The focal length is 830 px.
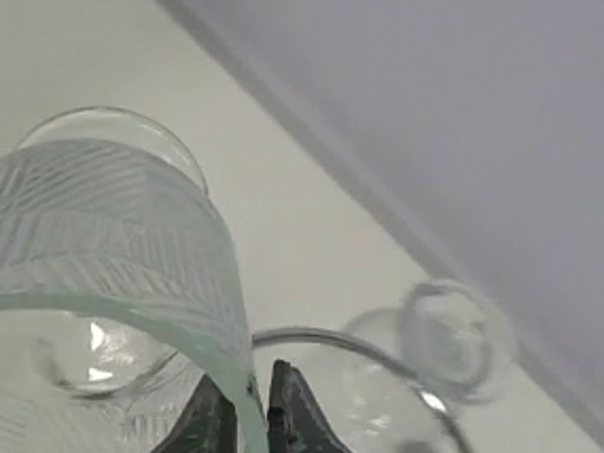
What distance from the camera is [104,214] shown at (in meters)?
0.138

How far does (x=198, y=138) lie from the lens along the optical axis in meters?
0.648

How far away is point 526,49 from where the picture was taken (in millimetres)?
568

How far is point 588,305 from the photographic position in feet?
2.108

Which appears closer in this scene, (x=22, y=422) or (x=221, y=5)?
(x=22, y=422)

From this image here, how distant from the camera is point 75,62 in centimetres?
63.6

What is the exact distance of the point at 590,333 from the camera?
654 millimetres

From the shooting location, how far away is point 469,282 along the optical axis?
702 millimetres

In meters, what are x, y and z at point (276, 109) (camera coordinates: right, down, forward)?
(-0.022, -0.098, 0.704)

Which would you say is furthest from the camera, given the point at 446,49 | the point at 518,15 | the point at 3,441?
the point at 446,49

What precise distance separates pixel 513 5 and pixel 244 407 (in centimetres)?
49.2

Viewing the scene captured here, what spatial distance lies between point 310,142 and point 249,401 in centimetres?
58.6

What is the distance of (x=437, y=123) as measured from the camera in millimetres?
643

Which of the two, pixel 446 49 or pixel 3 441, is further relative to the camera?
pixel 446 49

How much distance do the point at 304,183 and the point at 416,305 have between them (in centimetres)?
33.6

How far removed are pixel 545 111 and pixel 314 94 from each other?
0.661 ft

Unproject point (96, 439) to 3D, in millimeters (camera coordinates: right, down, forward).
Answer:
(-43, 45, 170)

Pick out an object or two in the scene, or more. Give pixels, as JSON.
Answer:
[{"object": "clear patterned wine glass", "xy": [58, 333]}]
